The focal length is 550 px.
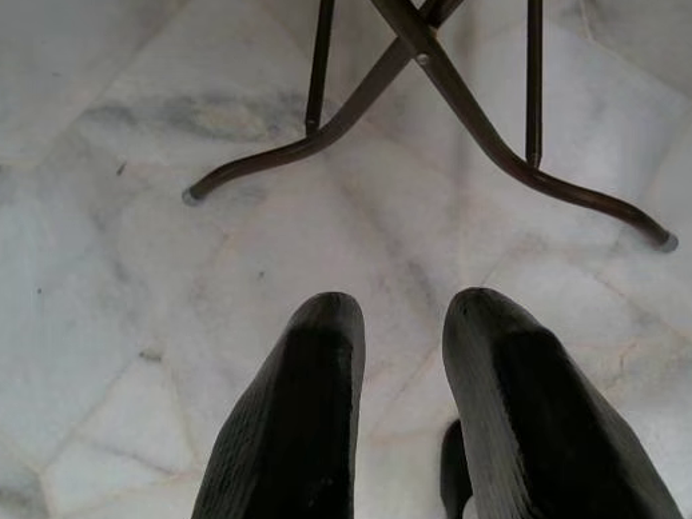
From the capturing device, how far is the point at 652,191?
690 millimetres

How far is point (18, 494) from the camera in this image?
68.7 cm

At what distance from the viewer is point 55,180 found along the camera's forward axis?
820 mm

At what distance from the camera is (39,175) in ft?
2.72

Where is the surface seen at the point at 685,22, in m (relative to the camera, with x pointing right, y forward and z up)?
(0.505, 0.787, 0.354)

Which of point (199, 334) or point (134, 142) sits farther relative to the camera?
point (134, 142)

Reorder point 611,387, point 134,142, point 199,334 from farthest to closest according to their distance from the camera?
point 134,142 → point 199,334 → point 611,387

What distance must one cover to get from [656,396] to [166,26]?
890 millimetres

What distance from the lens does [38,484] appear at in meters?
0.69

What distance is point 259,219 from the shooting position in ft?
2.46

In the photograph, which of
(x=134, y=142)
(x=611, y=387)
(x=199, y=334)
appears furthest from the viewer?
(x=134, y=142)

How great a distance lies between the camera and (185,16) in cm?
88.5

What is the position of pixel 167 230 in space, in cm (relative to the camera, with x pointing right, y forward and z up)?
(-24.9, 76.5, 4.0)

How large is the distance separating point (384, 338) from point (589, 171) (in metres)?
0.35

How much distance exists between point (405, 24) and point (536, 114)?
26.8 centimetres

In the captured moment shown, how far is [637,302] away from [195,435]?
1.892 ft

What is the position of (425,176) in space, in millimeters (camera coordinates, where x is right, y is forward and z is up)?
(108, 733, 112)

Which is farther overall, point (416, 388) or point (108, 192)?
point (108, 192)

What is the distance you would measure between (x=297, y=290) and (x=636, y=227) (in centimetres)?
42.1

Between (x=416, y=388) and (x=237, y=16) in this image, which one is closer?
(x=416, y=388)

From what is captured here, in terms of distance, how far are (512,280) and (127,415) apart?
52.2cm

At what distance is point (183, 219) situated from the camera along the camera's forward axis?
76.6cm

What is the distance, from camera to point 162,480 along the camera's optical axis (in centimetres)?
67.0
